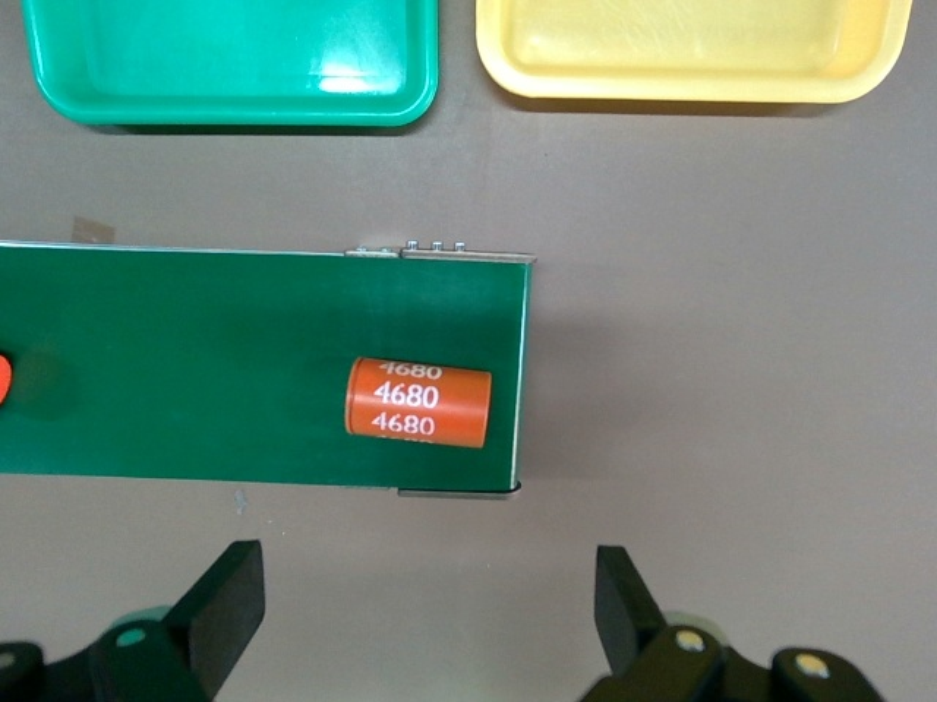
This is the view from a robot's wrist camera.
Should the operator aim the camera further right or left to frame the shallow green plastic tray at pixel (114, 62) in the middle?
left
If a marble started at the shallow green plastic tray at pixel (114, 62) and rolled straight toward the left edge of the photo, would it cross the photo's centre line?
no
